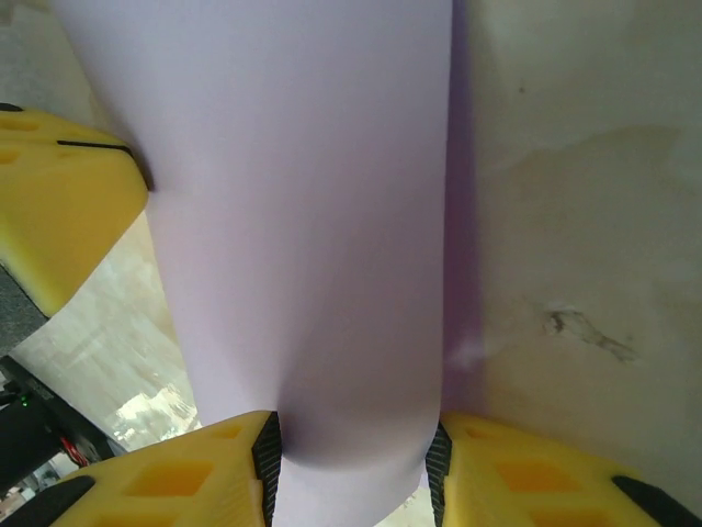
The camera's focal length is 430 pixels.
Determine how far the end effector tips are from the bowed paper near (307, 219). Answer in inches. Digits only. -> 1.8
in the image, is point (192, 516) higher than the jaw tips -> no
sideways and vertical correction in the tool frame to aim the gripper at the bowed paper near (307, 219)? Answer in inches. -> 0.4 left / 1.7 up
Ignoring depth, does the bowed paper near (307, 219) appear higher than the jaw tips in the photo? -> yes
